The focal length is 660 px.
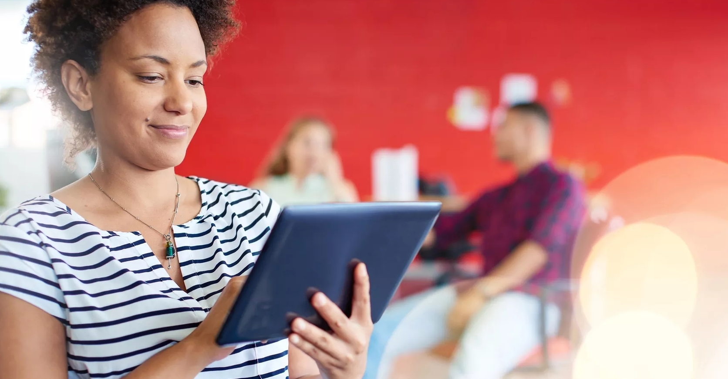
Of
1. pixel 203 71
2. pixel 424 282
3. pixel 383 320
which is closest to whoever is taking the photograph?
pixel 203 71

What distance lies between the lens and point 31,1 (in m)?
1.06

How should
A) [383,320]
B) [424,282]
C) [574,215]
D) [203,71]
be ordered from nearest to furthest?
[203,71] < [383,320] < [574,215] < [424,282]

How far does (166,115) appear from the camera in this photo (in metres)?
0.97

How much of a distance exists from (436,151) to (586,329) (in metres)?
1.93

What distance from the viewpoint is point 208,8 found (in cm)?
112

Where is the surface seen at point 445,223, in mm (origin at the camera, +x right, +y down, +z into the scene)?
(400, 167, 3244)

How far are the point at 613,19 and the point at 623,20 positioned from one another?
77 mm

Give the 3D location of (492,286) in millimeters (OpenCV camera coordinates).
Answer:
(521, 395, 2685)

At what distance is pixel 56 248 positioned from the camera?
912 millimetres

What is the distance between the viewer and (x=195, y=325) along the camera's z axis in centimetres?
95

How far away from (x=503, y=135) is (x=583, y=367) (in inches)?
47.4

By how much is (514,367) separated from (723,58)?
3.36 metres

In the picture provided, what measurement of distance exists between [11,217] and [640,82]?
4.66m

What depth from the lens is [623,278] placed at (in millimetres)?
4238

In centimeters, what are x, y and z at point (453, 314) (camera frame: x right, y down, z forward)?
(36, 50, 265)

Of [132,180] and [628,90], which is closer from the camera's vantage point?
[132,180]

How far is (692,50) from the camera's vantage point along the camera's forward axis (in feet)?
15.6

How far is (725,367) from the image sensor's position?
343cm

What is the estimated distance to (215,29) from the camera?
1.17 meters

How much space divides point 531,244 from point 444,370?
2.20ft

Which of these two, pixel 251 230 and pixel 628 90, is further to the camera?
pixel 628 90

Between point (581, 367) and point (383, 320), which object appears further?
point (581, 367)
